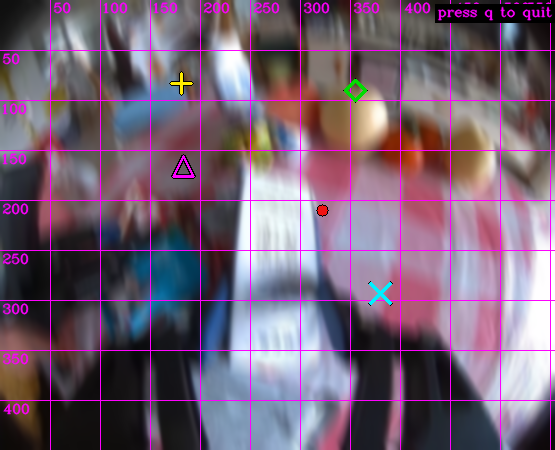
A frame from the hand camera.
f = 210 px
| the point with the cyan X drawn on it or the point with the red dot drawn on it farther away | The point with the red dot drawn on it |
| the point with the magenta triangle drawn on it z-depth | 0.252 metres |
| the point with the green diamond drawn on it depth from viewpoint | 0.176 metres |
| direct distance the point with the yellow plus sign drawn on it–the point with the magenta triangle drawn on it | 1.402 metres |
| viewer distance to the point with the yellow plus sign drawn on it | 1.151 metres |
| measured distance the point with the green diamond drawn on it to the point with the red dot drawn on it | 0.134 metres |
